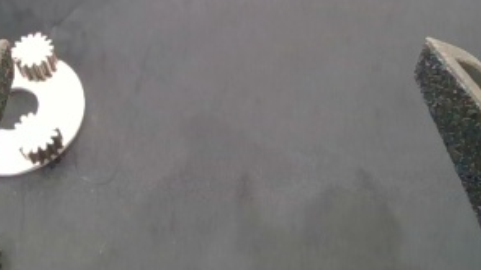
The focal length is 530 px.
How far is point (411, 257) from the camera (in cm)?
43.3
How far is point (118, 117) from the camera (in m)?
0.522
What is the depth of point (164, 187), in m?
0.479
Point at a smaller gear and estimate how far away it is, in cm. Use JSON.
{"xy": [40, 138], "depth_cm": 47.1}
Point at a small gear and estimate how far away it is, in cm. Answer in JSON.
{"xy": [33, 49], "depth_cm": 53.0}
